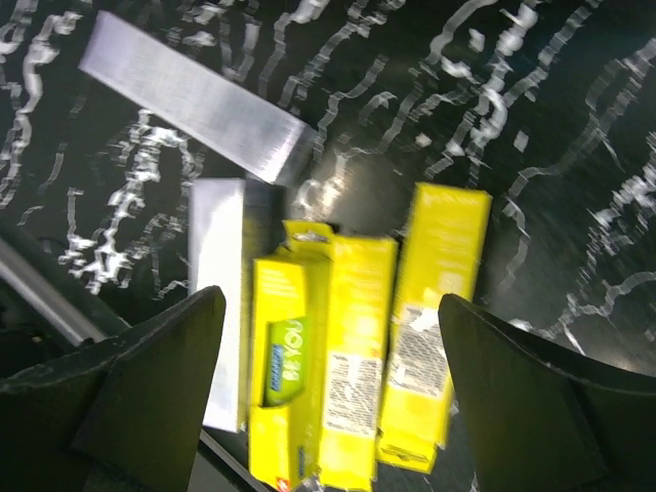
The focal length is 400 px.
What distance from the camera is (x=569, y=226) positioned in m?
0.245

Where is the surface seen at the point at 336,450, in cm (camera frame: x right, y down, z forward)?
(0.3, 13.2, 26.2)

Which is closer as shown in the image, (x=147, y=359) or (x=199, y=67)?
(x=147, y=359)

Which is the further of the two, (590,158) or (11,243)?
(11,243)

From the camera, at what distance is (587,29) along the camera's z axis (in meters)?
0.233

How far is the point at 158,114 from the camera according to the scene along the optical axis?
0.882 feet

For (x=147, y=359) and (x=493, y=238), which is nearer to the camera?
(x=147, y=359)

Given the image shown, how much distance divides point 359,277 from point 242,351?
0.306 feet

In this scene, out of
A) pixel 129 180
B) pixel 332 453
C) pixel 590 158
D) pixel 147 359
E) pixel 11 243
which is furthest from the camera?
pixel 11 243

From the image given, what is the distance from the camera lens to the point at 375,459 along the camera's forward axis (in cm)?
26.1

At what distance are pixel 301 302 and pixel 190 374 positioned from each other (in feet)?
0.469

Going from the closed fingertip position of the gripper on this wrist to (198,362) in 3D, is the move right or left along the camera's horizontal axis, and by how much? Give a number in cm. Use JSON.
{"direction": "left", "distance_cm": 4.0}

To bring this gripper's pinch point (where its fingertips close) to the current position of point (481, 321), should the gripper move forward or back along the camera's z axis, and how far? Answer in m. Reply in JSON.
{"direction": "back", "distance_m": 0.041}

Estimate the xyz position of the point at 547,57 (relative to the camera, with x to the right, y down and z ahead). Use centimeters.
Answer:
(13.0, -11.6, 24.0)

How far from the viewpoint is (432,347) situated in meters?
0.243

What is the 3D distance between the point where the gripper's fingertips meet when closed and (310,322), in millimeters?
122

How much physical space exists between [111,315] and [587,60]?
1.297 ft

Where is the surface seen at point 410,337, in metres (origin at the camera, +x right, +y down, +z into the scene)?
(0.048, 0.053, 0.245)

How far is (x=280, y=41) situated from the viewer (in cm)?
28.2

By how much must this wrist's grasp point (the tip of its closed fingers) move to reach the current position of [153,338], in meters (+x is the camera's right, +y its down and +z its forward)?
(-0.042, 0.002, -0.051)

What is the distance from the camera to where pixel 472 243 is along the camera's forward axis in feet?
0.750

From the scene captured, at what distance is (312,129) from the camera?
0.871 ft

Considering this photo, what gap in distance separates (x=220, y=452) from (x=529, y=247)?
28.2 cm

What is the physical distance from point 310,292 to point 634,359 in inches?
8.01

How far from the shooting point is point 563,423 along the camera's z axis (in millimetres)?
67

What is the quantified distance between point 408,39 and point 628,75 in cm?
13.1

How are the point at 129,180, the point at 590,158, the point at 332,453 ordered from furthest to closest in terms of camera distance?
the point at 129,180 > the point at 332,453 > the point at 590,158
